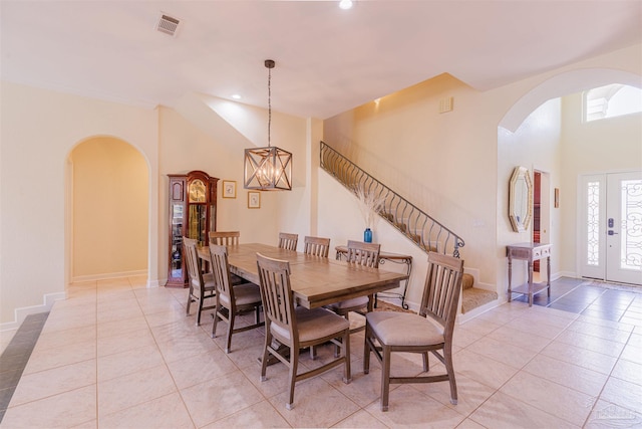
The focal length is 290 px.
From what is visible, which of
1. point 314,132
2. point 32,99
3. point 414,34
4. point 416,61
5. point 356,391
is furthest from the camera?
point 314,132

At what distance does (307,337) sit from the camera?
6.97 ft

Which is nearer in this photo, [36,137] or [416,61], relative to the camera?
[416,61]

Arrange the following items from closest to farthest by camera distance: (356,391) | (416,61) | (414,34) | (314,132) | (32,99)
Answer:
(356,391), (414,34), (416,61), (32,99), (314,132)

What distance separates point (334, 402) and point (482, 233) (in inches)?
138

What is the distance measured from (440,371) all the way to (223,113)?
15.0ft

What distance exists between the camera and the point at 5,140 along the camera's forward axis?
12.9ft

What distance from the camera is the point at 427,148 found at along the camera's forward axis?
5.20 meters

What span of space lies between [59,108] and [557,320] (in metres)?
7.49

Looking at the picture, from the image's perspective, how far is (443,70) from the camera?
12.0ft

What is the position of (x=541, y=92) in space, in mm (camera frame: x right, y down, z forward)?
(2972, -1638, 3922)

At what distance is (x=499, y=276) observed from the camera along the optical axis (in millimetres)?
4355

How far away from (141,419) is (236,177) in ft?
14.9

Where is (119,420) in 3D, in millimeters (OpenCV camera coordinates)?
(-1333, 1363, 1926)

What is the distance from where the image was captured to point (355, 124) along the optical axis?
6629mm

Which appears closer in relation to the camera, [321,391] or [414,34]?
[321,391]

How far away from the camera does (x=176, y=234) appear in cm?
506

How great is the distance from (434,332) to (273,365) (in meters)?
1.43

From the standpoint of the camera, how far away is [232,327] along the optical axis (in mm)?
2852

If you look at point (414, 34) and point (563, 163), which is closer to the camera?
point (414, 34)

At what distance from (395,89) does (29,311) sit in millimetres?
6114

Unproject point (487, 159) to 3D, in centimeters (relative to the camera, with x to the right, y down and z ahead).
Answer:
(251, -83, 439)

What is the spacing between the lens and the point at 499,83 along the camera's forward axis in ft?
13.4
